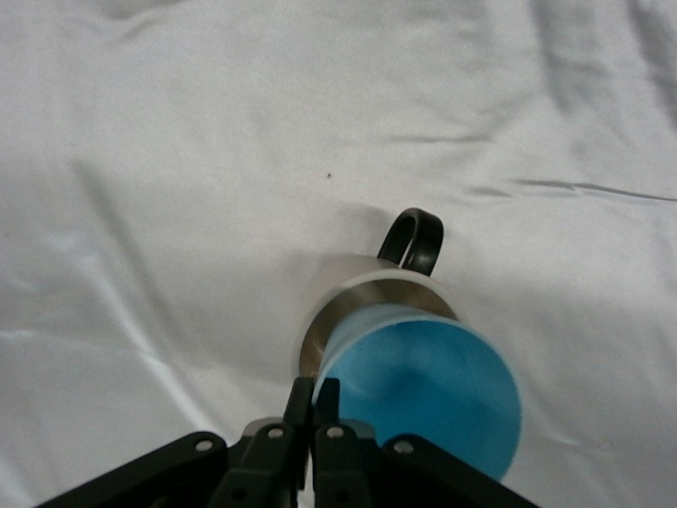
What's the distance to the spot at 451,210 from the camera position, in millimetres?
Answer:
280 mm
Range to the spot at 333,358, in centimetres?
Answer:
15 cm
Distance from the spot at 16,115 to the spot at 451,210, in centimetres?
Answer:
28 cm
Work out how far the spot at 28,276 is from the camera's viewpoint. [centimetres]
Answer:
26 cm
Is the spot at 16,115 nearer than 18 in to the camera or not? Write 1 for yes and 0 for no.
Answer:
1
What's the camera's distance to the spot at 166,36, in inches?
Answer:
10 in
